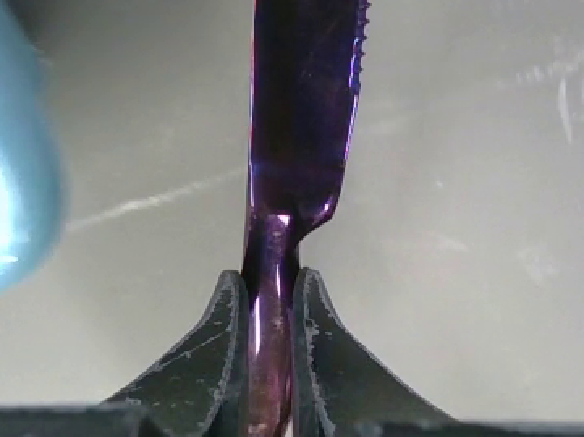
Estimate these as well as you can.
Question: What's the z-distance of point column 73, row 353 from the camera?
Answer: 26.4 centimeters.

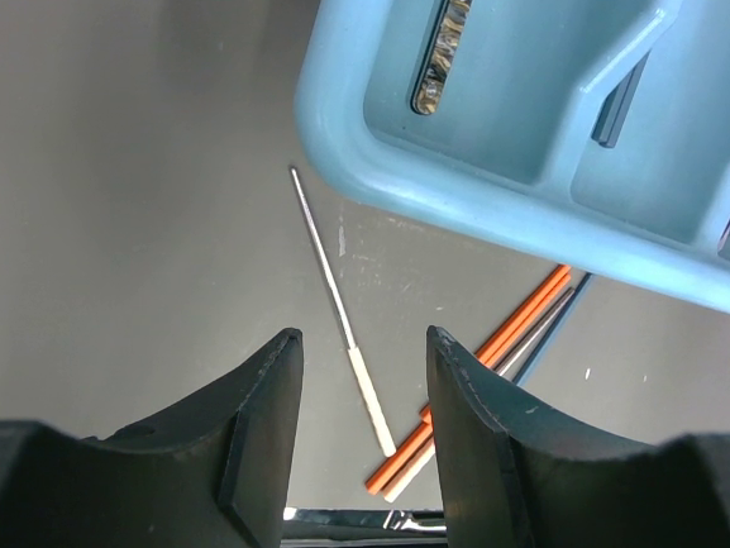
Question: What's the z-distance of point column 413, row 366 from the camera?
Answer: 30.1 centimeters.

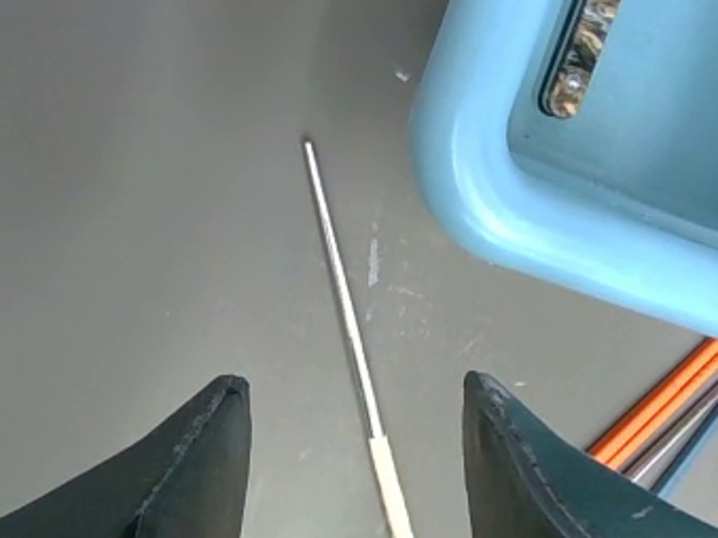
Question: What's the z-distance of point column 32, row 397 from the camera?
Answer: 24.8 centimeters.

